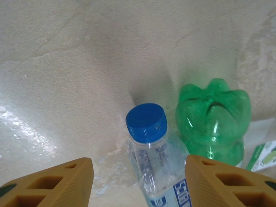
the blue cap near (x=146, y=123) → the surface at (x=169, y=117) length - 6 cm
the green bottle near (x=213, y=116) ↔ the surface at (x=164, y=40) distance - 7 cm
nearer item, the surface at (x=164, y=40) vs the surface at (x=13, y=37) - the surface at (x=13, y=37)
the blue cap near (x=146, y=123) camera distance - 13 cm
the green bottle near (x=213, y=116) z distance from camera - 13 cm
